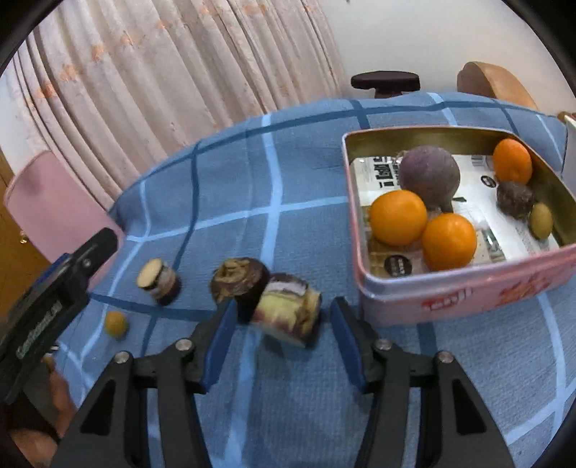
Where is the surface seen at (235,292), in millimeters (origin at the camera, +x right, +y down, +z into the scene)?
(-28, 28, 133)

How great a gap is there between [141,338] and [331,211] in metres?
0.206

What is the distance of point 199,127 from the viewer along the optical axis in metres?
0.965

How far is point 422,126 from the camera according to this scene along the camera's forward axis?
0.147 meters

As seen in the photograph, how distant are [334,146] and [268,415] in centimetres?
23.1

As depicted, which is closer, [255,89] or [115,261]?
[115,261]

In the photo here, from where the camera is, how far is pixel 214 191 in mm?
247

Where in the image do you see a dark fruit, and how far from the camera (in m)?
(239, 281), 0.136 m

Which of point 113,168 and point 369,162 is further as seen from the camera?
point 113,168

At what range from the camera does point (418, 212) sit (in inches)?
4.52

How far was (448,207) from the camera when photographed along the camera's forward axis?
0.126 meters

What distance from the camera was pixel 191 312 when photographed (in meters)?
0.163

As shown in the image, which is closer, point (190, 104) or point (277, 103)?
point (190, 104)

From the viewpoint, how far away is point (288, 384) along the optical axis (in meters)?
0.105

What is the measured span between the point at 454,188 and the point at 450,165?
0.67 inches

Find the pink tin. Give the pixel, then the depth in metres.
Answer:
(464, 284), 0.070 metres

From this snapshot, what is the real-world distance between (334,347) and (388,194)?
3.85 inches

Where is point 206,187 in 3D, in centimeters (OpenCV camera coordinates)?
(-9.0, -7.2, 25.1)

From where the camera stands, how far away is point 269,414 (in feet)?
0.314
